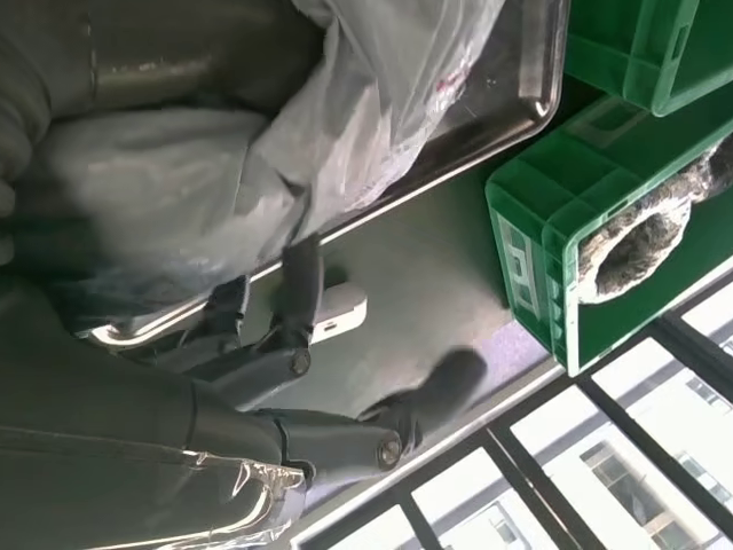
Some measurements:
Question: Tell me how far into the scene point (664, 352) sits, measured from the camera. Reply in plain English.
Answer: Measured from the camera, point (664, 352) is 2.417 m away.

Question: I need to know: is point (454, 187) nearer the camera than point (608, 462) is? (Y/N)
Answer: Y.

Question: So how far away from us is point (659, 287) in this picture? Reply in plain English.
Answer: The camera sees point (659, 287) at a depth of 0.596 m.

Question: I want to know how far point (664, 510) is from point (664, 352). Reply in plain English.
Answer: The direct distance between point (664, 510) and point (664, 352) works out to 0.700 m.

